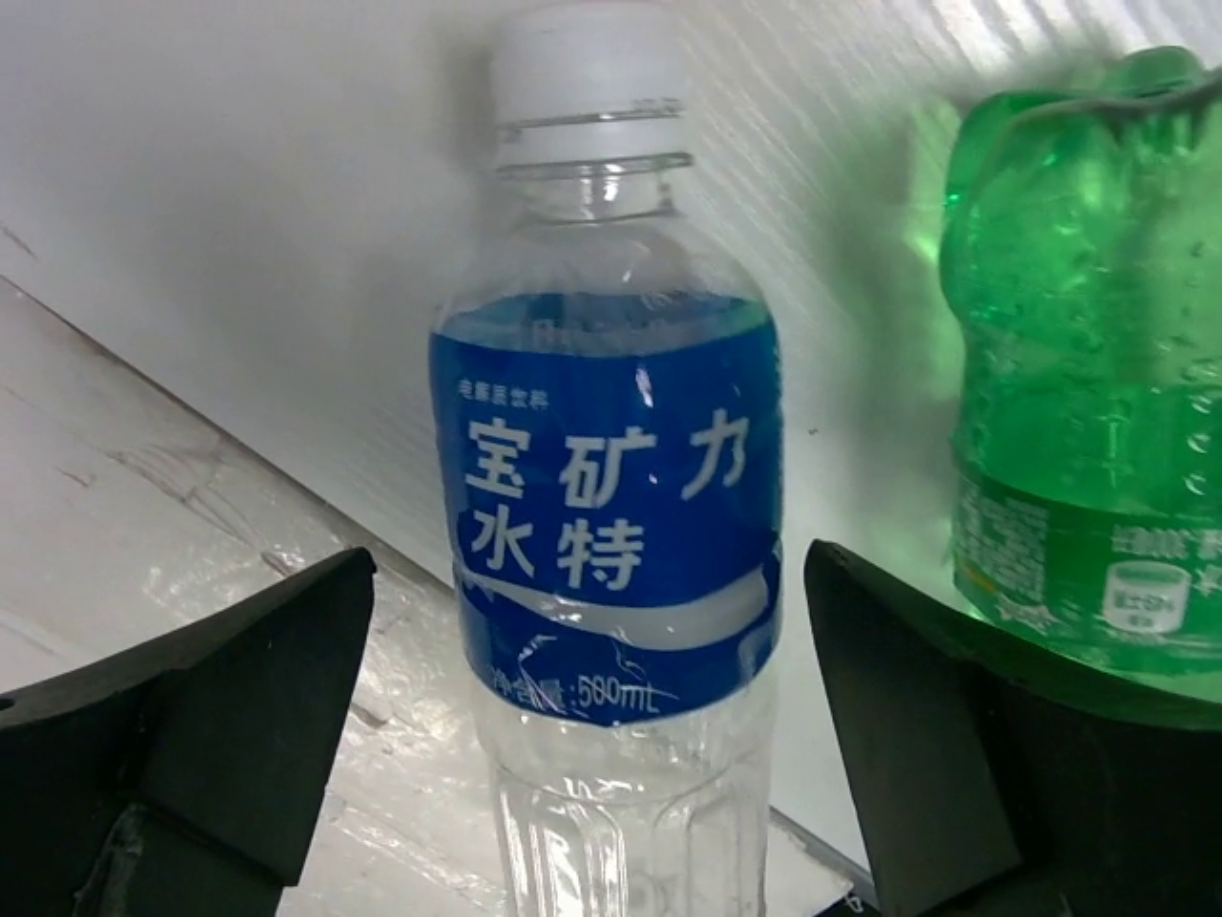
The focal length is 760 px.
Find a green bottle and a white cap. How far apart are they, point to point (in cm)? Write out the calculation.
Green bottle: at (1083, 191), depth: about 11.0 cm
White cap: at (587, 75), depth: about 13.6 cm
Difference in the image plane: about 8.0 cm
Depth difference = 13.6 - 11.0 = 2.6 cm
Total distance = sqrt(difference in the image plane^2 + depth difference^2) = sqrt(8.0^2 + 2.6^2) = 8.4 cm
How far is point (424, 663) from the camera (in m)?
0.212
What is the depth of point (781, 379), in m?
0.170
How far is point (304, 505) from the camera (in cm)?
18.6
